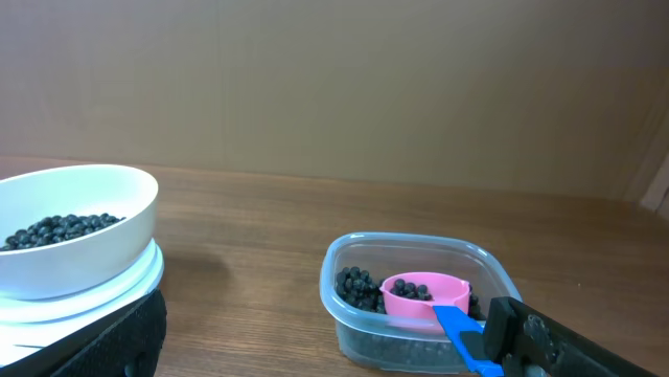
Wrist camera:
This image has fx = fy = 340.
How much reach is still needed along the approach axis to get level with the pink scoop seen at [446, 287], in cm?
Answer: 18.0
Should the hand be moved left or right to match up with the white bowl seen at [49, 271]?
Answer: left
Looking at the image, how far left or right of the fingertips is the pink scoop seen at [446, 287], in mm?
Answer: 108 to the right
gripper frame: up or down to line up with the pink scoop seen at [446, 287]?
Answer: down
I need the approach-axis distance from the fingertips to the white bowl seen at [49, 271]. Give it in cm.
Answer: 13.3
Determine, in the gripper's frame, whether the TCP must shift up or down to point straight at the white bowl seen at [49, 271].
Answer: down
